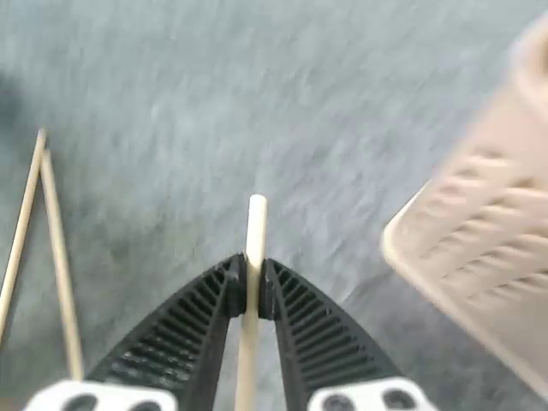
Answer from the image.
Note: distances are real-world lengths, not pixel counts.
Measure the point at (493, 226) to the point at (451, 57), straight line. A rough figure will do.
21 centimeters

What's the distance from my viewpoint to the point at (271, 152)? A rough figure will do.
28 centimeters

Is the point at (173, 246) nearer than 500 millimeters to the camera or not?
yes

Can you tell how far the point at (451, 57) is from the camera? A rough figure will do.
31 centimeters

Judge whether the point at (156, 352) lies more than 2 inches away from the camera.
yes

